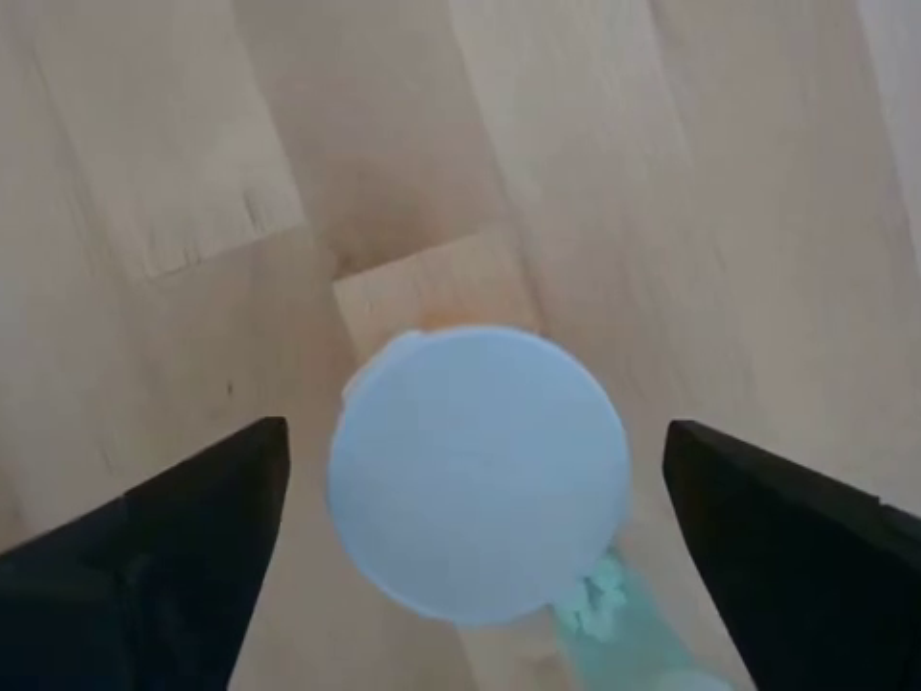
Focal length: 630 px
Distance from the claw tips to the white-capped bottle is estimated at 21 millimeters.
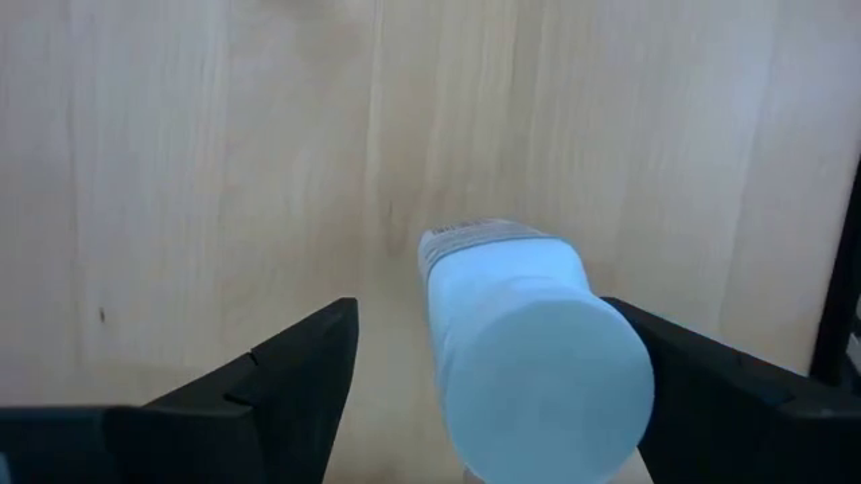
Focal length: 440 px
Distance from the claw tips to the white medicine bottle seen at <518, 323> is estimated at 41 millimeters.
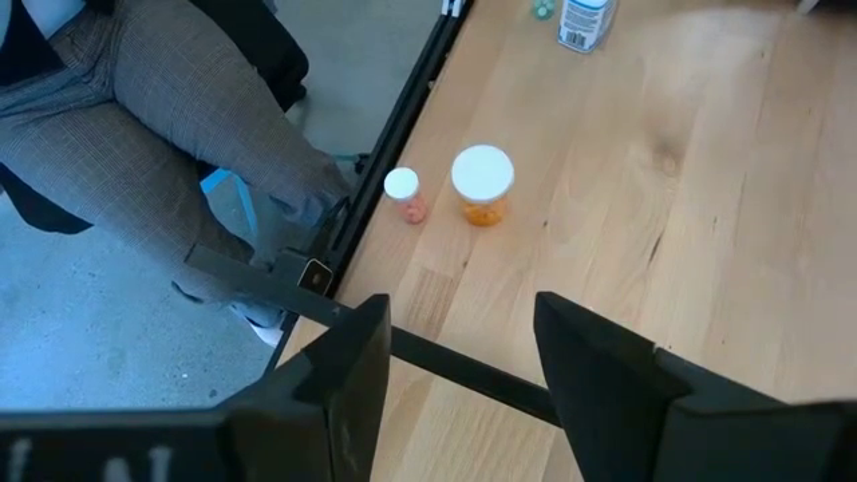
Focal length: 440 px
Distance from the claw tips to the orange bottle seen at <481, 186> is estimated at 214 millimeters.
